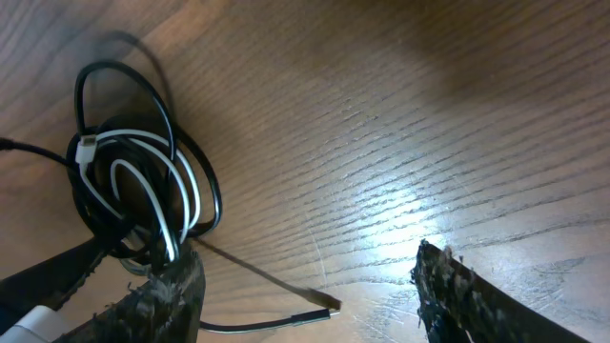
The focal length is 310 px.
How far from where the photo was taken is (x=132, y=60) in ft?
0.619

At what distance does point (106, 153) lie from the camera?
22.2cm

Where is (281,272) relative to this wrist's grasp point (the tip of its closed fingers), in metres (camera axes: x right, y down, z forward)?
(-0.014, 0.035, 0.114)

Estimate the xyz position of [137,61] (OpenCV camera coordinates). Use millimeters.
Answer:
(-100, -66, 188)

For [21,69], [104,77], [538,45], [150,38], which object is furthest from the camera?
[21,69]

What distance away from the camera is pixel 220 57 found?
168 mm

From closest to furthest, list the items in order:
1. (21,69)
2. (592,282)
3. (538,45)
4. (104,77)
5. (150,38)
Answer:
1. (538,45)
2. (592,282)
3. (150,38)
4. (104,77)
5. (21,69)

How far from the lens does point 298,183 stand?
0.587 ft

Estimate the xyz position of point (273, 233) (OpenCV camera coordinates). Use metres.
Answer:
(-0.019, 0.041, 0.199)

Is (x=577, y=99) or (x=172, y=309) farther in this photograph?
(x=577, y=99)

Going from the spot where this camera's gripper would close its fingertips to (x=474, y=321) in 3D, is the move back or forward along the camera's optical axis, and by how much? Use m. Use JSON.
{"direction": "back", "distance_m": 0.031}

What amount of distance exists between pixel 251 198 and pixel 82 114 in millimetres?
137

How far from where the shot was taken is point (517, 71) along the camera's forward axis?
12.4cm

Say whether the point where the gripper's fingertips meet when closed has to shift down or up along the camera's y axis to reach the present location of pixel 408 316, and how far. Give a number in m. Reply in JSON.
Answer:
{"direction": "down", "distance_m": 0.054}

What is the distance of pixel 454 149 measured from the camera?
0.143 metres

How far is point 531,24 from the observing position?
0.385 feet

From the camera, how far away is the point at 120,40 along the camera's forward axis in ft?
0.611

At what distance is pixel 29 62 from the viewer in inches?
8.69

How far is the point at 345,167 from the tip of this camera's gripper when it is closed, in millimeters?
82

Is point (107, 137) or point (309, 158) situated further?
point (107, 137)

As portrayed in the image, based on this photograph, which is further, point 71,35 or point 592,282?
point 71,35

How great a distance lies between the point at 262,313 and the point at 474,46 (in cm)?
21.4

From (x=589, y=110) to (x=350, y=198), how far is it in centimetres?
10.8

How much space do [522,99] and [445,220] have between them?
0.065 metres

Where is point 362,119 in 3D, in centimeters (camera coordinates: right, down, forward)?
(3.0, -2.5, 15.3)

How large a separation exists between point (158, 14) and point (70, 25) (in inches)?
2.86

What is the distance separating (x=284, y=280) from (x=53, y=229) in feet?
0.781
